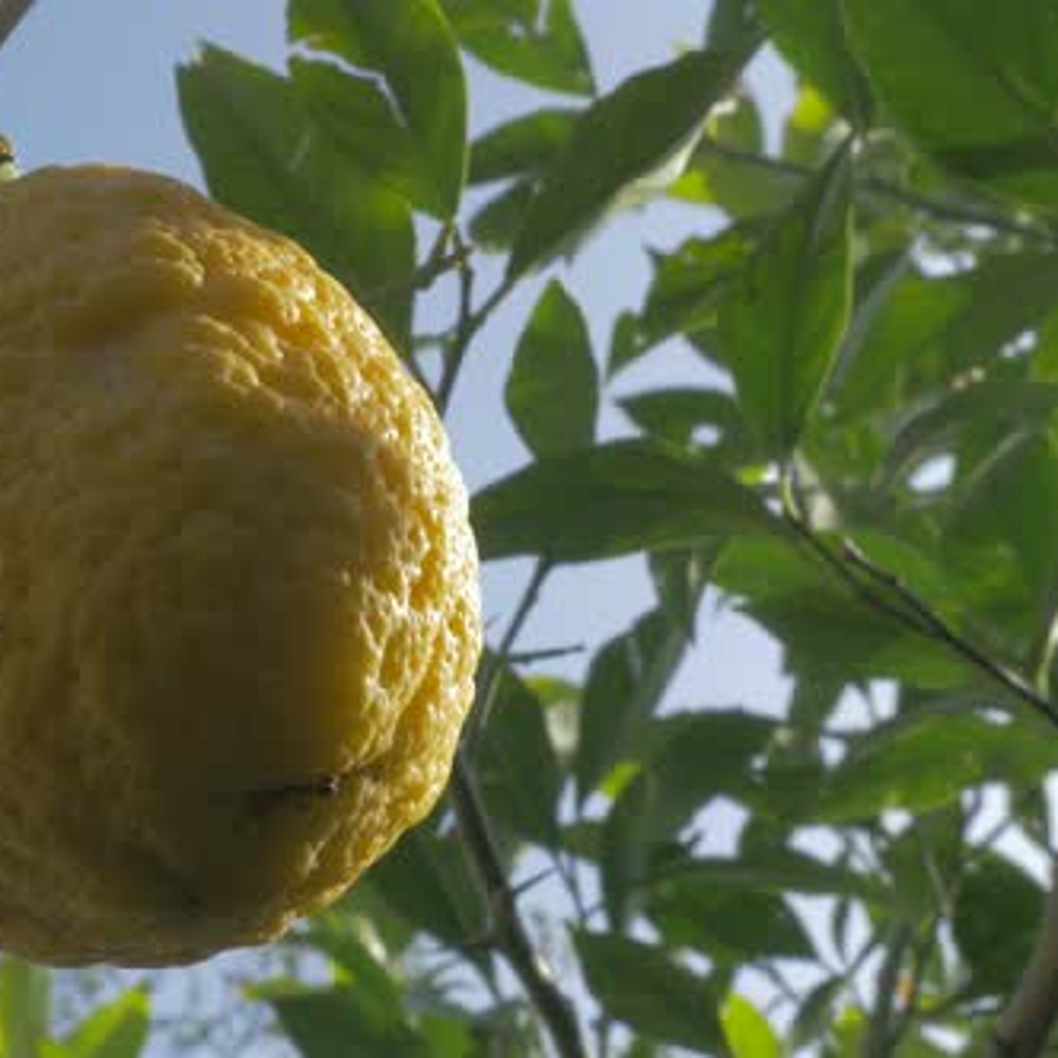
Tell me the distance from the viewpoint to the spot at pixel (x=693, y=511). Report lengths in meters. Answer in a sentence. It's roughly 0.608 m from the lens.
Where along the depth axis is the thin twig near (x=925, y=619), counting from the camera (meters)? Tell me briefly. Depth: 0.644 m.
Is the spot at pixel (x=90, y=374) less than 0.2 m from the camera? nope
